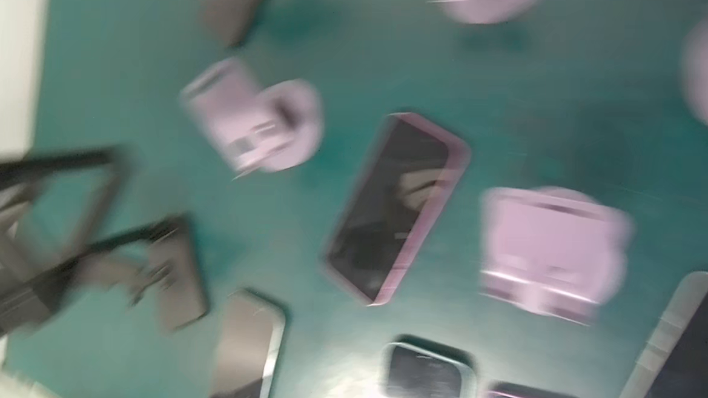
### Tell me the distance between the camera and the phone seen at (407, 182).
The camera depth at the phone seen at (407, 182) is 13.5 inches.

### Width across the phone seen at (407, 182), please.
The breadth of the phone seen at (407, 182) is about 2.9 inches.

